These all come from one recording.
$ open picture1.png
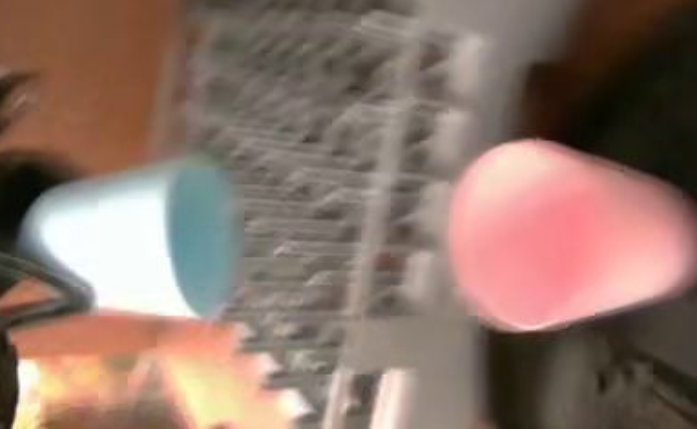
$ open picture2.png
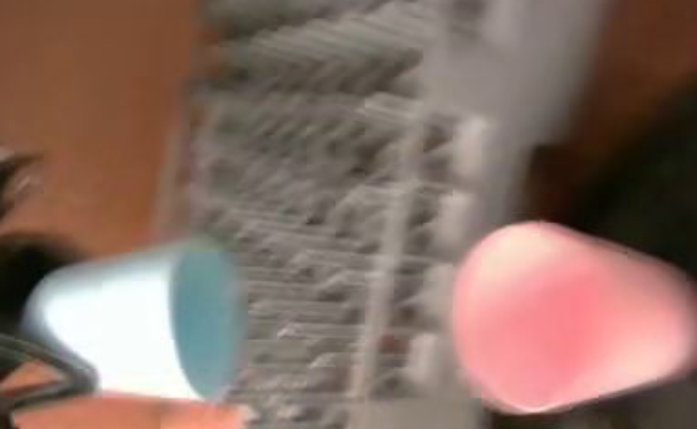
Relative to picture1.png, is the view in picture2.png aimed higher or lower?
Higher.
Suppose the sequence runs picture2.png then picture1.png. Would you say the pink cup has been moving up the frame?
Yes.
